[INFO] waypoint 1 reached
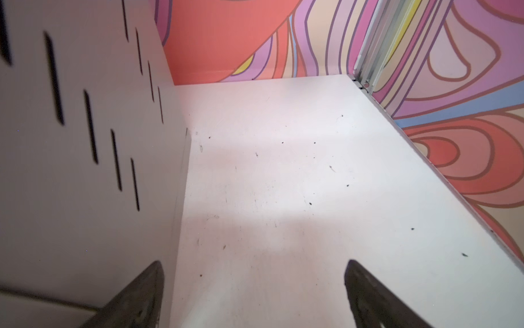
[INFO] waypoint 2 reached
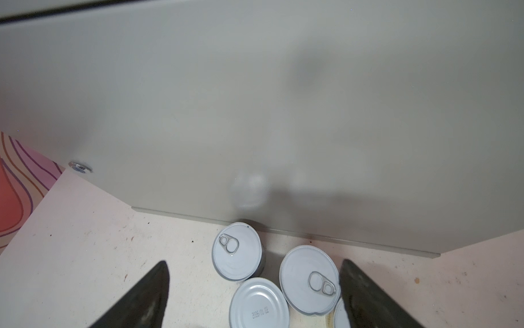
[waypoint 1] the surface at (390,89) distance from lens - 378mm
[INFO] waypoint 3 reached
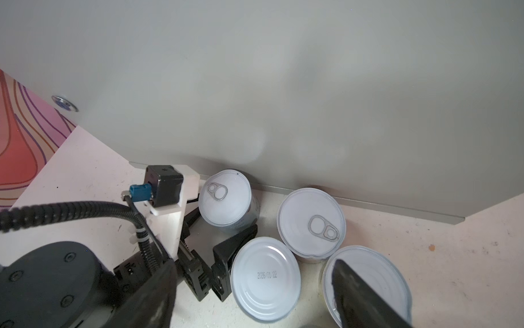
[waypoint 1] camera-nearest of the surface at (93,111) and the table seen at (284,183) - the surface at (93,111)
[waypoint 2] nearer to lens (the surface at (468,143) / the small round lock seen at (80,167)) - the surface at (468,143)
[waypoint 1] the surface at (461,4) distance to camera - 255mm
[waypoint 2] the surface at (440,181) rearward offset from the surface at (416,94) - 55mm
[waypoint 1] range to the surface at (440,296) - 160mm
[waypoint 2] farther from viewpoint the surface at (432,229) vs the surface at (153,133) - the surface at (432,229)
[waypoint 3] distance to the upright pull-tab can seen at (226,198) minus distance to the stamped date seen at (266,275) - 51mm
